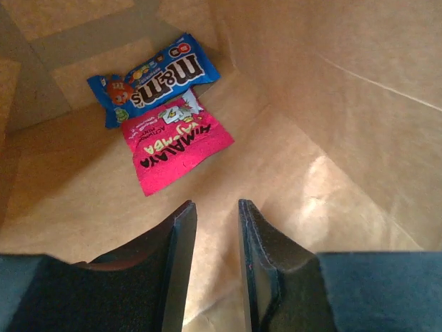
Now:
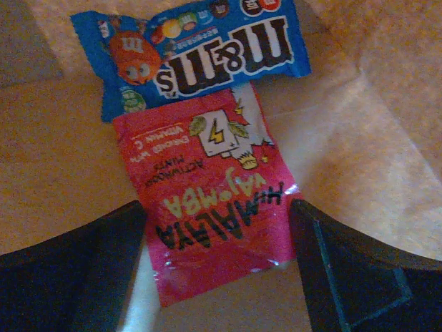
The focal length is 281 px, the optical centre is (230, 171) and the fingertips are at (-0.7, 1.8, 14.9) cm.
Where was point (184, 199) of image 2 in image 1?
[155, 145]
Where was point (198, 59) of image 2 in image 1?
[152, 84]
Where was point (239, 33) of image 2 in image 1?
[170, 66]
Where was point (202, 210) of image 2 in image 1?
[164, 147]
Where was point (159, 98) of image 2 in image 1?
[134, 108]
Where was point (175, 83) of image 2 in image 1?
[141, 98]
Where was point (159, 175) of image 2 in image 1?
[142, 138]
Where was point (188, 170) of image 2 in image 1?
[157, 133]
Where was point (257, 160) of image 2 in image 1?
[194, 118]
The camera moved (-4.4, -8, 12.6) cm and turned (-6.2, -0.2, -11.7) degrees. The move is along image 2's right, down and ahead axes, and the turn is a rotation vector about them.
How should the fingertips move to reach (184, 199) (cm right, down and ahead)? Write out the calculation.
In image 1: (155, 145)
Lens distortion: small
Corrected for the turn = (155, 145) rotated by (6.2, 0.2, 11.7) degrees = (165, 99)
Disparity in y = 99 - 199 = -100 px
Pixels from centre = 99 - 171 = -72 px
Depth = (focal length * move down - pixels from centre * move ahead) / disparity = (281 * (-8) - (-72) * 12.6) / (-100) = (-2248 - (-907.2)) / (-100) = -1340.8 / (-100) = 13.4 cm
Right of the camera = (x - centre x) * depth / focal length = (184 - 230) * 13.4 / 281 = -2.2 cm
Down from the camera = (y - centre y) * depth / focal length = (199 - 171) * 13.4 / 281 = 1.3 cm
Offset = (right, down, depth) - fingertips = (-2.2, 1.3, 13.4) - (-0.7, 1.8, 14.9) = (-1.5, -0.5, -1.5) cm
Between the fingers? maybe
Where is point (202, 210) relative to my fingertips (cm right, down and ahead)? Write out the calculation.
In image 1: (164, 147)
Lens distortion: small
Corrected for the turn = (164, 147) rotated by (6.2, 0.2, 11.7) degrees = (173, 103)
Disparity in y = 103 - 210 = -107 px
Pixels from centre = 103 - 171 = -68 px
Depth = (focal length * move down - pixels from centre * move ahead) / disparity = (281 * (-8) - (-68) * 12.6) / (-107) = (-2248 - (-856.8)) / (-107) = -1391.2 / (-107) = 13.0 cm
Right of the camera = (x - centre x) * depth / focal length = (202 - 230) * 13.0 / 281 = -1.3 cm
Down from the camera = (y - centre y) * depth / focal length = (210 - 171) * 13.0 / 281 = 1.8 cm
Offset = (right, down, depth) - fingertips = (-1.3, 1.8, 13.0) - (-0.7, 1.8, 14.9) = (-0.6, 0.0, -1.9) cm
Between the fingers? maybe
